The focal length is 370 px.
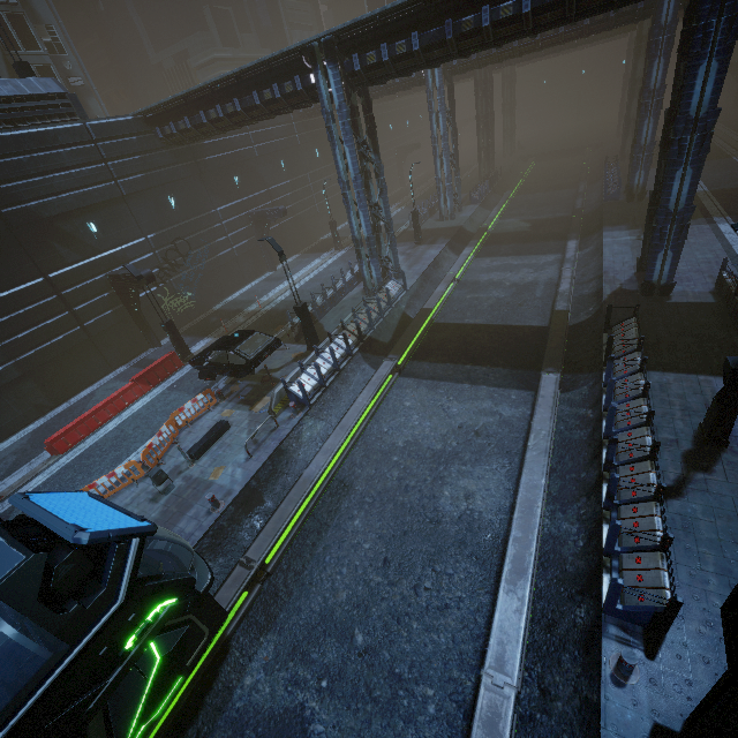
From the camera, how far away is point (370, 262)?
830 inches

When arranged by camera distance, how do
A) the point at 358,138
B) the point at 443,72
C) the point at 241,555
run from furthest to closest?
the point at 443,72 > the point at 358,138 > the point at 241,555

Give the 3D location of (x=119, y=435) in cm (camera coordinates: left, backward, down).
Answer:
(1095, -1619, 291)

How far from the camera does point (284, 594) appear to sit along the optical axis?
10.0 metres

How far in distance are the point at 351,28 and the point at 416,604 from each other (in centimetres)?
2125

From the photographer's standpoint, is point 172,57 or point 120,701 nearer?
point 120,701

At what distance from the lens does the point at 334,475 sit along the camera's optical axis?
13055 mm

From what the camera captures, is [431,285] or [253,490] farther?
[431,285]

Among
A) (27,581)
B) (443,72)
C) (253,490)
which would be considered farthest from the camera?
(443,72)

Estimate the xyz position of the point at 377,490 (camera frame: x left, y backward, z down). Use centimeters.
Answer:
(-29, -1216, 401)

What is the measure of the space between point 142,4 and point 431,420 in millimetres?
58251

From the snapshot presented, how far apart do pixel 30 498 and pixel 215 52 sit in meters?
51.1

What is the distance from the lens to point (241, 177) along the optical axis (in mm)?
28812

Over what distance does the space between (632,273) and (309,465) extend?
696 inches

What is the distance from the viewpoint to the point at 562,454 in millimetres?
11578

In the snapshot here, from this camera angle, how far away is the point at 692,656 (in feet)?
21.3

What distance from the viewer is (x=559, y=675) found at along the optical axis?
286 inches

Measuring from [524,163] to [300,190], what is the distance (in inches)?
1378

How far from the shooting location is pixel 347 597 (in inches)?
378

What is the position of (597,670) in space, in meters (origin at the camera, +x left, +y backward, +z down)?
(-4.18, -6.73, 5.50)

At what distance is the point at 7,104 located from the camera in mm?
17234

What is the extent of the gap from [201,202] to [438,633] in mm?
28383

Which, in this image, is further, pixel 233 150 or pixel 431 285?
pixel 233 150
